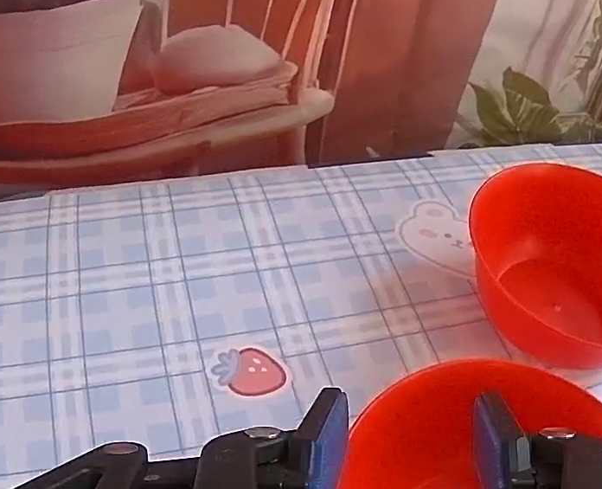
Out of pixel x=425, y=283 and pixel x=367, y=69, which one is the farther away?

Pixel x=367, y=69

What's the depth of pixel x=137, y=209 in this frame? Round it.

Roughly 33 cm

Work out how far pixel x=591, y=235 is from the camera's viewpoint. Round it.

Roughly 30 cm

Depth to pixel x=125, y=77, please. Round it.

Roughly 39 cm

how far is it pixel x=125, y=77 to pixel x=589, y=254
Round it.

Roughly 29 cm

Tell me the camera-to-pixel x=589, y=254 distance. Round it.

Roughly 30 cm

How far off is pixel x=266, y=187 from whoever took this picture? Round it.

Roughly 35 cm

